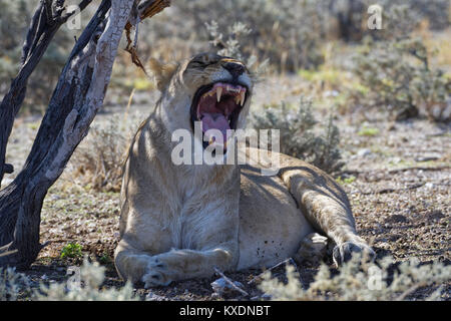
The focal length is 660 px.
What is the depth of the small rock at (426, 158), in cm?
865.6
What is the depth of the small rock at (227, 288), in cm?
406.6
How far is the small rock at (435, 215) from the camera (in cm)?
608.2
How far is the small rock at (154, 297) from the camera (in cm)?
399.9
